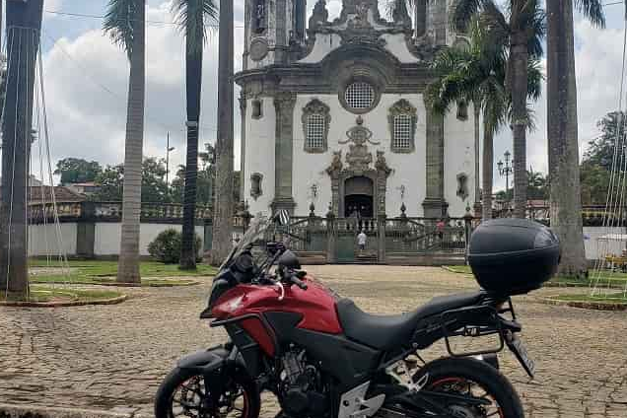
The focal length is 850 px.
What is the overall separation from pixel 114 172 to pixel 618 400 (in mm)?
66189

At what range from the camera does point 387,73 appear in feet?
143

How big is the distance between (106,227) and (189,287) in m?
21.1

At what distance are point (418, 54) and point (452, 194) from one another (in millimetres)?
7718

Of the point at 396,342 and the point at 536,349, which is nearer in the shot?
the point at 396,342

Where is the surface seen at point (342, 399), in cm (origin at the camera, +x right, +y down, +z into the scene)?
(14, 91, 412)

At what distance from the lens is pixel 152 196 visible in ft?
224

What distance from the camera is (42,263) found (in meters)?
30.4

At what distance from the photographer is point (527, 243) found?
392cm

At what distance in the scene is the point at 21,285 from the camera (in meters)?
13.0

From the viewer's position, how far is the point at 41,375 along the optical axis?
653 centimetres

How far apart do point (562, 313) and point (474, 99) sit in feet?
62.1

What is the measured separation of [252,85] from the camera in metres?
45.0

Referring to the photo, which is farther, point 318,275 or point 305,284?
point 318,275

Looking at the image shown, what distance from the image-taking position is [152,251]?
32365 mm

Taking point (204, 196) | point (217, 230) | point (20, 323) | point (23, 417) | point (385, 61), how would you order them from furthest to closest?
point (204, 196)
point (385, 61)
point (217, 230)
point (20, 323)
point (23, 417)

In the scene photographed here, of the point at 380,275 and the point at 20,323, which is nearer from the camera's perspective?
the point at 20,323

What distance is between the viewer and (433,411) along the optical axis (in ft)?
13.3

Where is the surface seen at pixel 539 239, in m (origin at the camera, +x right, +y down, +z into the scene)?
(1.05, 0.14, 3.94)

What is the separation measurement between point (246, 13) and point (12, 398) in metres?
43.7

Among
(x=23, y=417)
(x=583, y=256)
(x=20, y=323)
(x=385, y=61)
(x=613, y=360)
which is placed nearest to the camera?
(x=23, y=417)

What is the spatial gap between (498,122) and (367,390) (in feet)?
91.0

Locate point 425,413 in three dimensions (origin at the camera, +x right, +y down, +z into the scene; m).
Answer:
(0.53, 0.96, 4.06)
